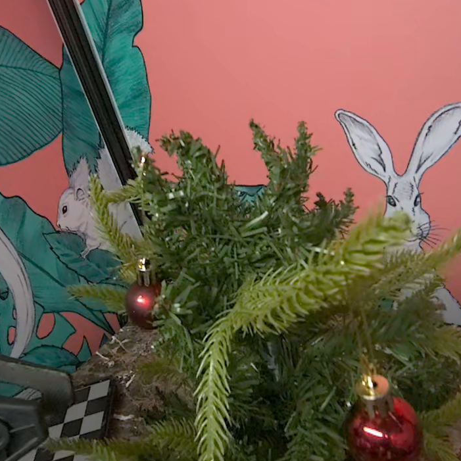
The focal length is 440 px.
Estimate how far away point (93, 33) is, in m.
0.777
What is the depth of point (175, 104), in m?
0.745
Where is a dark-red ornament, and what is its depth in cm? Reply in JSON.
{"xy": [385, 429], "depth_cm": 15.6}
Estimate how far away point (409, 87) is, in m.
0.524
